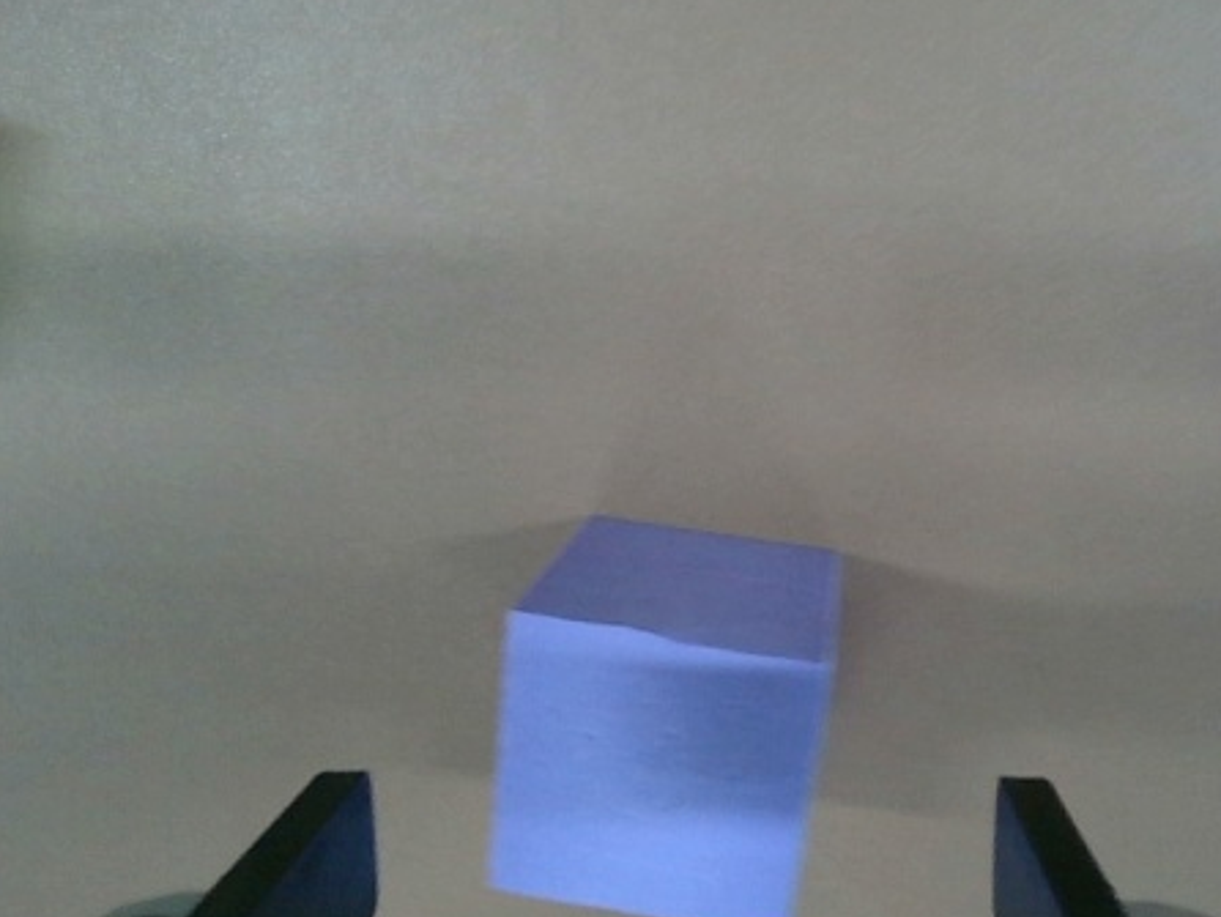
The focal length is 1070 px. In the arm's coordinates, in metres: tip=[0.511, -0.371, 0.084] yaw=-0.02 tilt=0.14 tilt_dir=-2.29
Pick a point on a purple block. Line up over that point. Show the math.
Purple block: at (672, 724)
Going straight down, the gripper lands at: (709, 741)
Offset right in the picture ≈ -0.007 m
Offset up in the picture ≈ 0.003 m
Picture right, in the arm's axes = (cos(yaw), sin(yaw)) = (cos(-0.02), sin(-0.02)) = (1.000, -0.020)
Picture up, in the arm's axes = (-sin(yaw), cos(yaw)) = (0.020, 1.000)
Move = offset right × picture right + offset up × picture up = -0.007 × (1.000, -0.020) + 0.003 × (0.020, 1.000) = (-0.007, 0.003) m
Goal = tip + move = (0.511, -0.371) + (-0.007, 0.003) = (0.504, -0.368) m
Length of the move = √((-0.007)² + 0.003²) = 0.008 m
Lined up before moving (within 0.02 m)? 0.008 < 0.02, so yes
